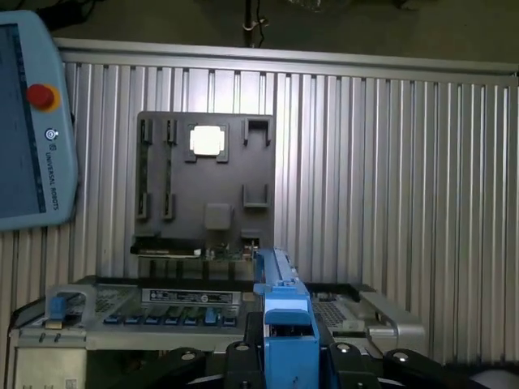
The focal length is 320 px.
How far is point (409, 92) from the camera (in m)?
0.507
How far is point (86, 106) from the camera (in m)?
0.471
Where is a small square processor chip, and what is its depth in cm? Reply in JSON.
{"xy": [208, 139], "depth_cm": 46.1}
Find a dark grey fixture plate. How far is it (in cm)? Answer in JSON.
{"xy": [206, 186], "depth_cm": 47.2}
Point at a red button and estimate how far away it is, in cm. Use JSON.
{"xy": [43, 96], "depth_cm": 41.3}
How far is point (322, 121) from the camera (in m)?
0.494
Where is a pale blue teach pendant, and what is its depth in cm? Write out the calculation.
Position in the image: (23, 122)
Endpoints: (38, 16), (38, 226)
Size in pixels = 226 - 16 = 210 px
Actual size: about 28.6 cm
Distance = focal length * actual size / size in pixels = 320 * 28.6 / 210 = 43.6 cm
